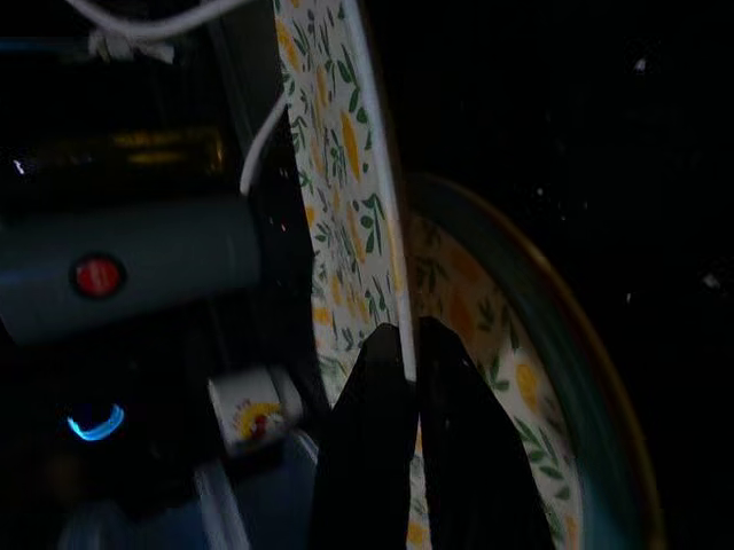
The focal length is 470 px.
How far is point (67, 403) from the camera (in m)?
0.516
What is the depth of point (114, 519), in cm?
41.9
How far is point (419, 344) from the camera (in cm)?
8.7
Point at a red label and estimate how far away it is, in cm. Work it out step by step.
Location: (98, 274)
Endpoints: (98, 258), (98, 297)
Size in the image = 297 - 258 = 39 px
Actual size ~ 3.6 cm
Depth = focal length * actual size / size in the image = 470 * 3.6 / 39 = 43.4 cm
